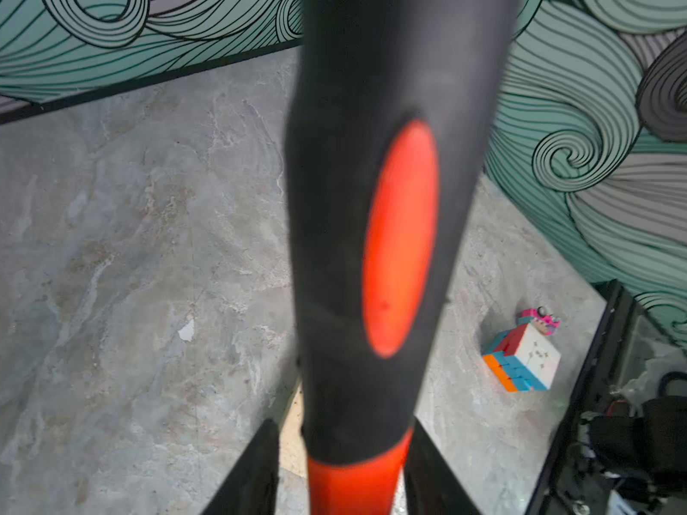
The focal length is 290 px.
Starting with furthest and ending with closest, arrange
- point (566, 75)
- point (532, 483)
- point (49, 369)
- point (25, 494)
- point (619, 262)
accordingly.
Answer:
point (619, 262) → point (566, 75) → point (532, 483) → point (49, 369) → point (25, 494)

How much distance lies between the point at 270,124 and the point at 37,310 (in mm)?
339

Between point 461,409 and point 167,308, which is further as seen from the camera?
point 461,409

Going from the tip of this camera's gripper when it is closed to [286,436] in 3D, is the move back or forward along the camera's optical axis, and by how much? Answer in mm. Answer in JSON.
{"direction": "forward", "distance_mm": 179}

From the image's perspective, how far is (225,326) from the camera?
0.309m

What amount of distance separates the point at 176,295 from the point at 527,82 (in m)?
0.620

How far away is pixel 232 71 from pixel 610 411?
0.730m

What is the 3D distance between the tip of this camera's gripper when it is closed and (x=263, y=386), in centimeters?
23.1

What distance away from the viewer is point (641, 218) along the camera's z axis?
49.2cm

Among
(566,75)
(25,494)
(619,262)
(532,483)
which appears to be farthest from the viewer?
(619,262)

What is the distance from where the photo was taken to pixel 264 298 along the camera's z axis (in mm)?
333

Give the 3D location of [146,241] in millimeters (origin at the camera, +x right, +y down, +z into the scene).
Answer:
(-220, -16, 319)

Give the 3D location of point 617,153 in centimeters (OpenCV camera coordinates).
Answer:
(44.0, -15.6, 47.5)

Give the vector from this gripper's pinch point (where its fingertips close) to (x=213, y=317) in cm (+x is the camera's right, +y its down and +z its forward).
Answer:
(-14.0, 0.9, 21.5)

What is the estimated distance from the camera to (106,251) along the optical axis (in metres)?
0.303

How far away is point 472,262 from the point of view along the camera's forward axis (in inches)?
17.98

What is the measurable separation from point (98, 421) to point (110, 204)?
21.1cm

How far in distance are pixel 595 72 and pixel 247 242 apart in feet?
1.842

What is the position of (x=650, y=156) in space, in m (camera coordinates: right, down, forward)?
(0.469, -0.144, 0.452)

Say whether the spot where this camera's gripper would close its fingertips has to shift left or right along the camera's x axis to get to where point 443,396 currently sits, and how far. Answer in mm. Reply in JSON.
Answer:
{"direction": "right", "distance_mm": 124}

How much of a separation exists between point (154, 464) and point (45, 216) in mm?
261

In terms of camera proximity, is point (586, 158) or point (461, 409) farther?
point (586, 158)

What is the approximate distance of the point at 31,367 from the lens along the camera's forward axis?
0.249 metres

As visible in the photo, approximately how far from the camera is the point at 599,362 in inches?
17.57

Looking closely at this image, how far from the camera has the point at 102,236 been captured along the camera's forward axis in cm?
30.8

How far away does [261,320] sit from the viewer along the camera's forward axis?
0.323m

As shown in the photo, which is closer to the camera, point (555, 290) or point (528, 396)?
point (528, 396)
